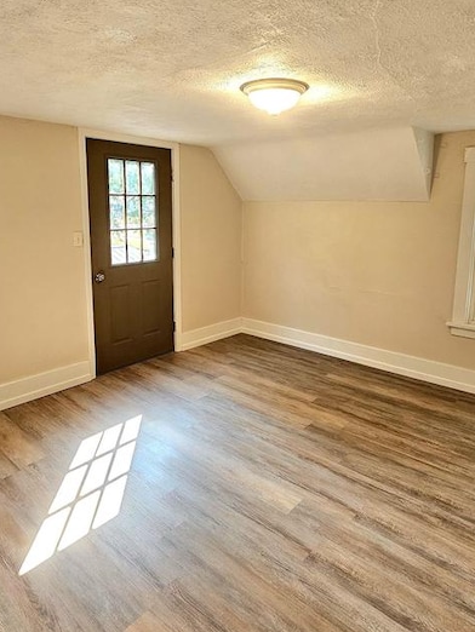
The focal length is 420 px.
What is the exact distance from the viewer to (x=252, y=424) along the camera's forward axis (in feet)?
10.3

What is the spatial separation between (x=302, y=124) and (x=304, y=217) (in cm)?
148

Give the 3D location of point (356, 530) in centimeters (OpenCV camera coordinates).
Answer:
(58, 102, 218)

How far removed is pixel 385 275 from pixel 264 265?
1461 mm

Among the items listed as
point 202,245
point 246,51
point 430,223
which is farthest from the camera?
point 202,245

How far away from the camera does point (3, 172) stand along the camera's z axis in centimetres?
297

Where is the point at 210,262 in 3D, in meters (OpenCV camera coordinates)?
(-0.31, -0.64, 4.76)

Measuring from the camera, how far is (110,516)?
2254mm

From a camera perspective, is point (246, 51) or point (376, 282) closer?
point (246, 51)

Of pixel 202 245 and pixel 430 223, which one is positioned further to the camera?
pixel 202 245

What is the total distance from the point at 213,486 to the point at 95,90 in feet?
7.61

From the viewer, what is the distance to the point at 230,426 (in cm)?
309

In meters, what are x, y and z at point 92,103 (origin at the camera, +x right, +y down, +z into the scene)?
(-0.92, -1.36, 2.54)

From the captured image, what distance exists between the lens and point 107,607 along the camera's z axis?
5.87ft

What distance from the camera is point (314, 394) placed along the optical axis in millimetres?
3612

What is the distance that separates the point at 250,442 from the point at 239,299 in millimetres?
2583

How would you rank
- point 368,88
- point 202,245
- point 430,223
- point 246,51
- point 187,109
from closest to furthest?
point 246,51
point 368,88
point 187,109
point 430,223
point 202,245

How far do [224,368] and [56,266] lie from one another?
1.78 meters

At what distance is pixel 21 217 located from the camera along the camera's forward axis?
314cm

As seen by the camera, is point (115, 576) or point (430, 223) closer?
point (115, 576)

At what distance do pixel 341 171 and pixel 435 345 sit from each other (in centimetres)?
177

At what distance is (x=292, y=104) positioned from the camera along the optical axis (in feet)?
7.20

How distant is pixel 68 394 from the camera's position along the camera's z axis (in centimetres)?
358
